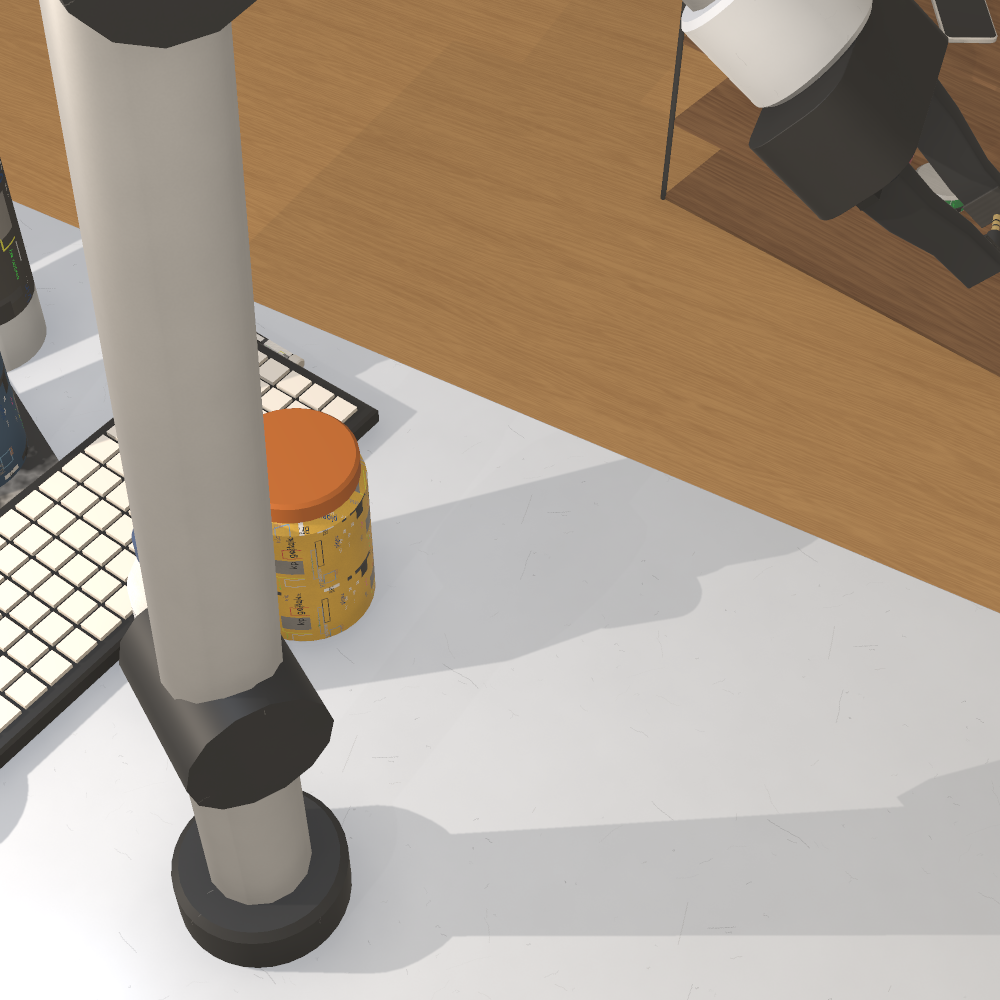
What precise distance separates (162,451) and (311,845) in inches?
12.94

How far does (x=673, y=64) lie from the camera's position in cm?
278.2

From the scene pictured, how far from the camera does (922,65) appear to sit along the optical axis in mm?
741

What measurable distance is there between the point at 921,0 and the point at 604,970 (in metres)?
1.683

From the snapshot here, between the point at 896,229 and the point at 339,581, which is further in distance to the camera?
the point at 339,581

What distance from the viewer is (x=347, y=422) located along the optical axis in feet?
3.395

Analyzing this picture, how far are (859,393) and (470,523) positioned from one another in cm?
139.4

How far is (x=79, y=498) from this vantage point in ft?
3.240

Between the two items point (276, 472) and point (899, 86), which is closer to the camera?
point (899, 86)

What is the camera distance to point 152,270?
493mm

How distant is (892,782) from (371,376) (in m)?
0.426

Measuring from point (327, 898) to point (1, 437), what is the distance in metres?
0.366

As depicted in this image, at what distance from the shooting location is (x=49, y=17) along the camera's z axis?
1.446ft

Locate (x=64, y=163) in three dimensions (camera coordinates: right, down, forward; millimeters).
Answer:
(-689, -533, 2590)

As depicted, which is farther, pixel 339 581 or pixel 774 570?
pixel 774 570

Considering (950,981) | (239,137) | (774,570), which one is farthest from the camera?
(774,570)

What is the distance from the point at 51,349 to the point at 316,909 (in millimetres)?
471

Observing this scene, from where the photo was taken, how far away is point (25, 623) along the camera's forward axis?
0.927 m

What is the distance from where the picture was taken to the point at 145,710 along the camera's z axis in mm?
694

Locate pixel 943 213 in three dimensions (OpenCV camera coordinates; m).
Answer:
(0.200, -0.129, 0.739)

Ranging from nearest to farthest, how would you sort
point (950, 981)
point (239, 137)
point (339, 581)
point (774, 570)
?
point (239, 137), point (950, 981), point (339, 581), point (774, 570)

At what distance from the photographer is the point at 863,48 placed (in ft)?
2.339

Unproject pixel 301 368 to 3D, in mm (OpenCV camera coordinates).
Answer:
(-129, -86, 1065)
